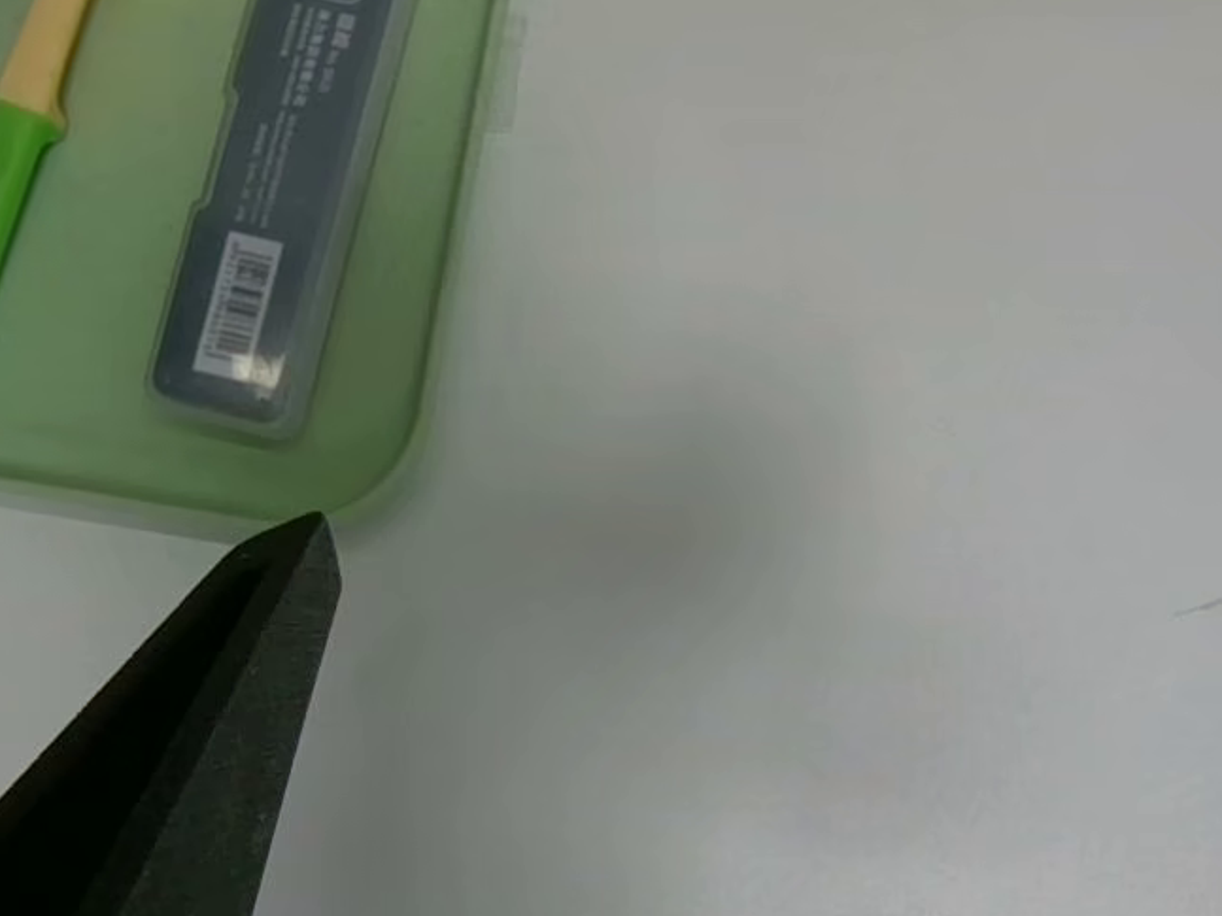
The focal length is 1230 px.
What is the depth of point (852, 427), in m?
0.305
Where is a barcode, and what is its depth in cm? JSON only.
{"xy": [252, 254], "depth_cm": 28.6}
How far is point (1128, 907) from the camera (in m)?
0.297
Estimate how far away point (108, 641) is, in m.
0.295
